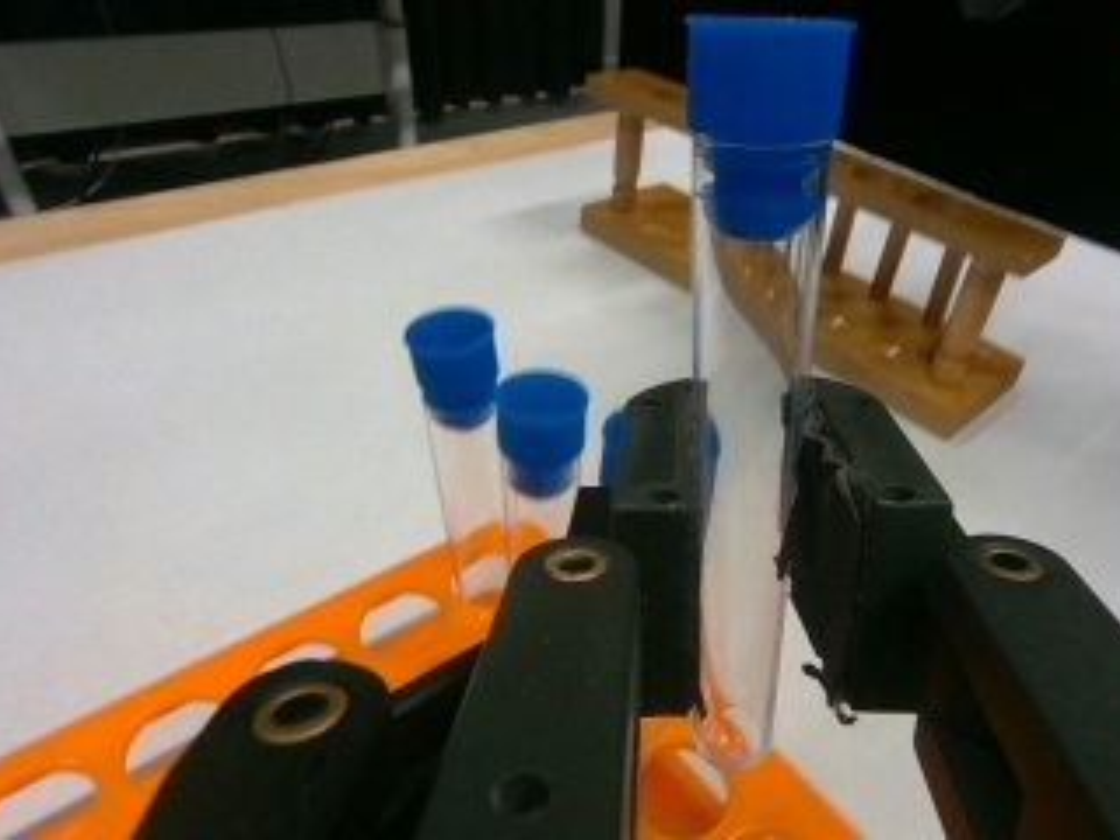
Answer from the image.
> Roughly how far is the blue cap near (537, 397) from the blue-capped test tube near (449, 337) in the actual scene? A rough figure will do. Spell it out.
Two centimetres
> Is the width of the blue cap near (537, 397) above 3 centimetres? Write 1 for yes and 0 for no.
0
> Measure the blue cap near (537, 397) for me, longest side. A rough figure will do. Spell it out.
Two centimetres
